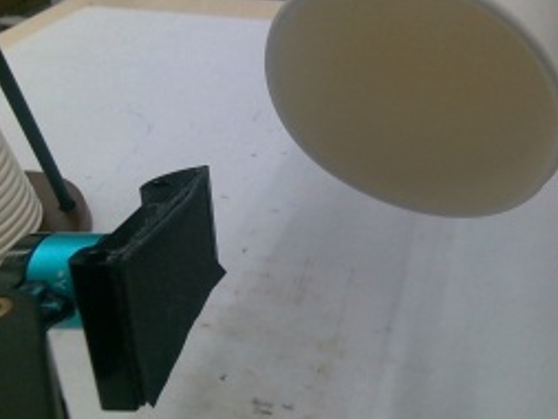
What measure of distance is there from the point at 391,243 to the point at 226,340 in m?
0.095

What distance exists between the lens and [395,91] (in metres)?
0.121

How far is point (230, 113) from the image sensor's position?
0.353 m

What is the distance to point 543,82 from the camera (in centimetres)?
9.9

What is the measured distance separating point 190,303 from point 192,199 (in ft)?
0.066

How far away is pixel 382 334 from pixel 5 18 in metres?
2.369

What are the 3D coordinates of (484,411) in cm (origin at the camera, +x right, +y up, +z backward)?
(7.8, -7.7, -17.5)

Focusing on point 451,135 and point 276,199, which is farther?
point 276,199

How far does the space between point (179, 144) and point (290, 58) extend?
0.209 meters

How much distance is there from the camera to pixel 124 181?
0.303 meters

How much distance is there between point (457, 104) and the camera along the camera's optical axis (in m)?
0.115

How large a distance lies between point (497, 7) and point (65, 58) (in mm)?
430

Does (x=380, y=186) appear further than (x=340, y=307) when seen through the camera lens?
No

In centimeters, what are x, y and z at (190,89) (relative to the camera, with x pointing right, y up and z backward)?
(-6.8, 9.5, -38.6)

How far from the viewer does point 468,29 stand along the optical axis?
0.325 ft

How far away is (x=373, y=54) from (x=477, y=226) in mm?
163

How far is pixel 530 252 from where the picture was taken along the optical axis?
0.753 ft

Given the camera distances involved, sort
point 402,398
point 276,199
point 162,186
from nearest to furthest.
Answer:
1. point 162,186
2. point 402,398
3. point 276,199

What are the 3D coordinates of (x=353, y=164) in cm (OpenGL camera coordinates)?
(2.4, 1.4, -15.1)

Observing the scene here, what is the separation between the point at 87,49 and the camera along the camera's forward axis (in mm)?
455

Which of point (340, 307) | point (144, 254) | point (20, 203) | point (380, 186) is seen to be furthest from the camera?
point (20, 203)

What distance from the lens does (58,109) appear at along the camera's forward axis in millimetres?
375

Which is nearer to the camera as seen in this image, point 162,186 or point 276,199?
point 162,186
